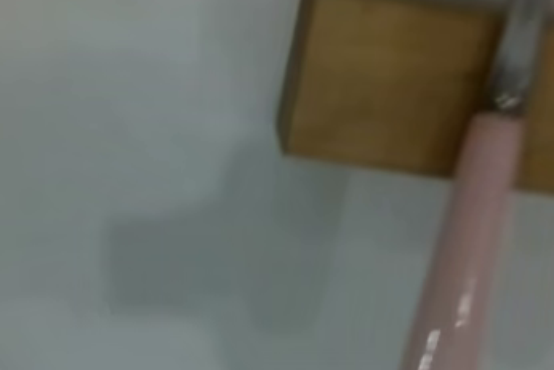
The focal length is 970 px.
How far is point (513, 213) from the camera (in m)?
0.214
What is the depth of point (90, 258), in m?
0.221
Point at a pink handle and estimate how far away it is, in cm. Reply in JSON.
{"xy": [442, 357], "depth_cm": 17.9}
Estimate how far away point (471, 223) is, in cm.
17.6
